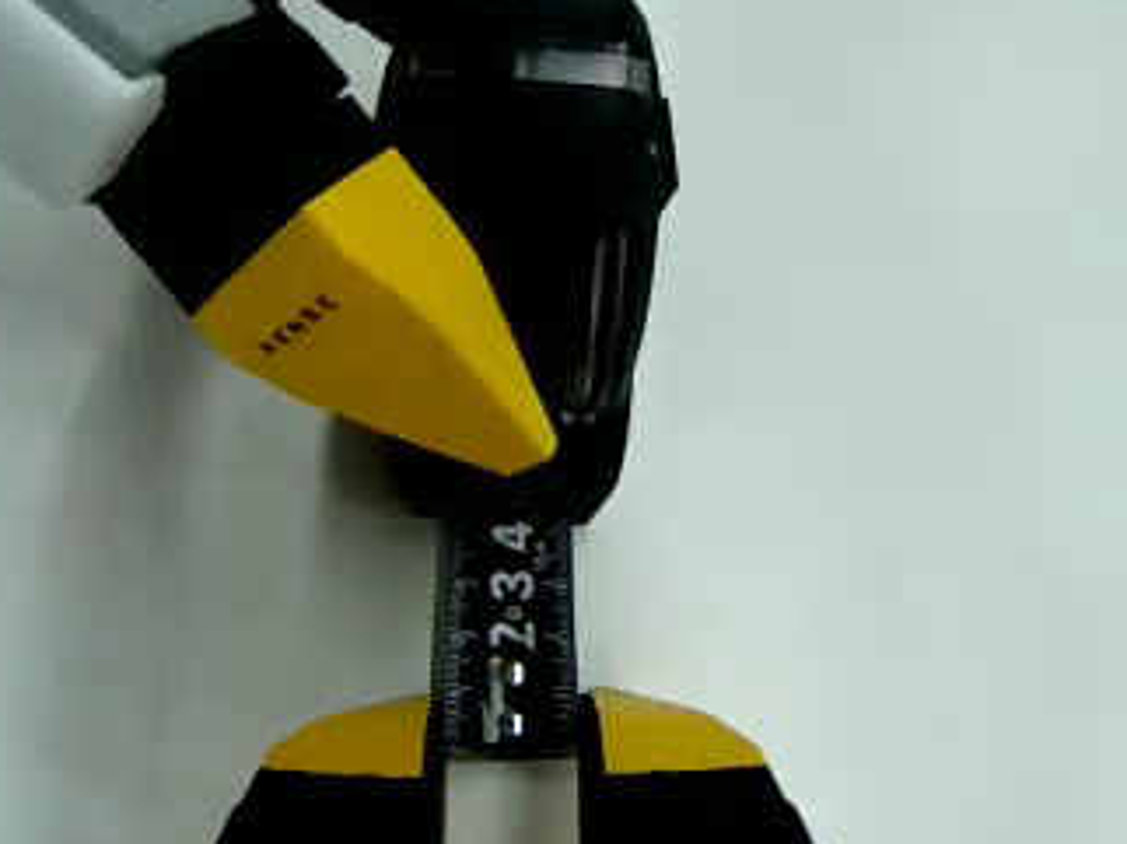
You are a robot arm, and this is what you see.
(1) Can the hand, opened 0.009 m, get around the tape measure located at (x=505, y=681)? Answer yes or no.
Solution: no
